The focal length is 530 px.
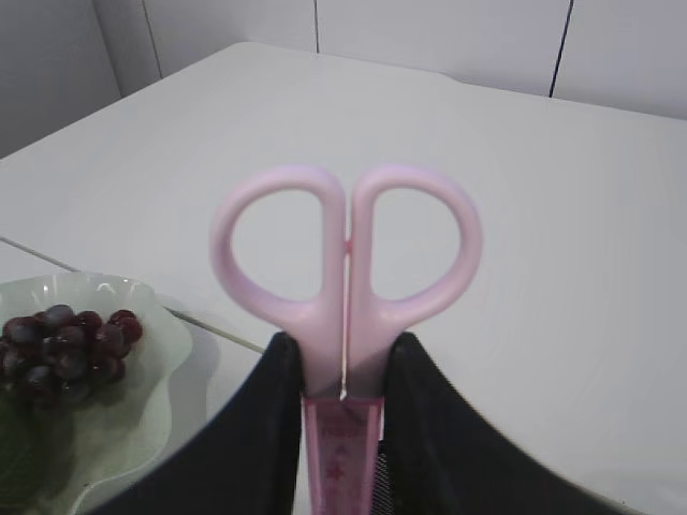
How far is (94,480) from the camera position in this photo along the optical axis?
0.334 metres

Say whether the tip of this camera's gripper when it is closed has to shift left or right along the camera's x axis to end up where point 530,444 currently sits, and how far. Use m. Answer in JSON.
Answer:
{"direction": "right", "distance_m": 0.119}

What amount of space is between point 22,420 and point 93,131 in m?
0.510

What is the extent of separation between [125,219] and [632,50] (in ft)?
2.131

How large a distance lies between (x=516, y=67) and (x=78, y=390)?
2.234 ft

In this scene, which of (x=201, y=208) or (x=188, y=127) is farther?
(x=188, y=127)

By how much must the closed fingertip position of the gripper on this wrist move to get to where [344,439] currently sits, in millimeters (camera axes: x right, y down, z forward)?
(1, 21, 0)

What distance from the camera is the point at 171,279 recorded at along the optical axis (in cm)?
48.0

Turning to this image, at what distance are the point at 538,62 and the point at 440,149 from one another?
0.228 meters

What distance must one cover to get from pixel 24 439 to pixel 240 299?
0.278m

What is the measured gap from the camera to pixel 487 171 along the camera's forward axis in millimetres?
597

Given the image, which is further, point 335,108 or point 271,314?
point 335,108

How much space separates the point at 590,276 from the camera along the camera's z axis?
17.97 inches

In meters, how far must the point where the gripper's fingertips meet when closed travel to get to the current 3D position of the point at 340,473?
0.032

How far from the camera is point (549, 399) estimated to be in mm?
362

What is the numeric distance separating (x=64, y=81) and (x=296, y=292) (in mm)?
851

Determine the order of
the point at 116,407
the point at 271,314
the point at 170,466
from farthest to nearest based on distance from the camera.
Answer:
the point at 116,407 → the point at 271,314 → the point at 170,466

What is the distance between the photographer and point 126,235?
537mm

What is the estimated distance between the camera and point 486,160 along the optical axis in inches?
24.23

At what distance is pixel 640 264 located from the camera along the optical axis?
0.465 metres

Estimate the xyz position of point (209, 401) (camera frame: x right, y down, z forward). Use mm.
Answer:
(-96, 117, 376)

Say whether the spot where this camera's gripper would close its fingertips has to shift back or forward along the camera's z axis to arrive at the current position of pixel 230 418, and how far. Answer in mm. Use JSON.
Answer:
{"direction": "back", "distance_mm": 39}

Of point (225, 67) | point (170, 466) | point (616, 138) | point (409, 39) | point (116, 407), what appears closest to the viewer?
point (170, 466)

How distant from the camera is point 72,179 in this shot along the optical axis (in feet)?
2.065

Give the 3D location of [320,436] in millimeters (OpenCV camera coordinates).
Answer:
(-6, 46, 121)

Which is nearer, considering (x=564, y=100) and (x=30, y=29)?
(x=564, y=100)

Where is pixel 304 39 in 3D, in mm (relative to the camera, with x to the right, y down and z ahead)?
(-70, -336, 898)
